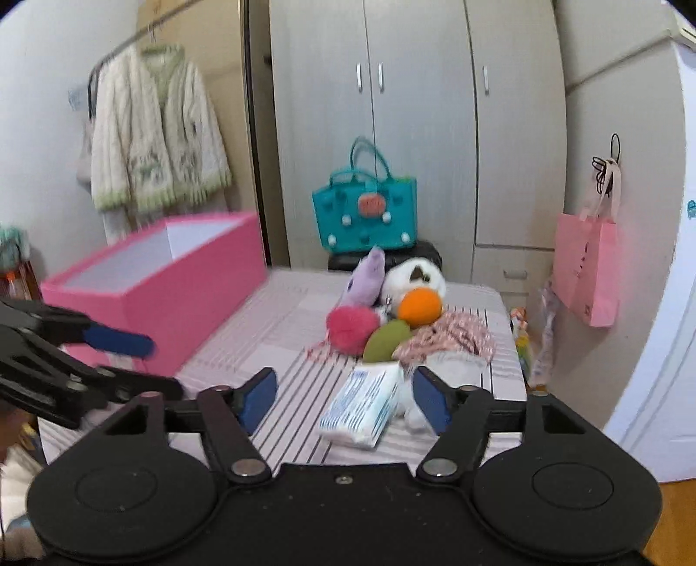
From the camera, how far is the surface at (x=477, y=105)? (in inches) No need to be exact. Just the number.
34
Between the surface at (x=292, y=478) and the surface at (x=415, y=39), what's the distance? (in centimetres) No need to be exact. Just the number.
120
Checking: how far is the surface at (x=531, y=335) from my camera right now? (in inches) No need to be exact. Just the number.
43
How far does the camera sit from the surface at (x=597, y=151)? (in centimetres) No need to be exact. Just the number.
67
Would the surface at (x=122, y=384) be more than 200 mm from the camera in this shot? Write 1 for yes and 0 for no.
0
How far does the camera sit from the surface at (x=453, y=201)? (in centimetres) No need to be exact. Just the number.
104
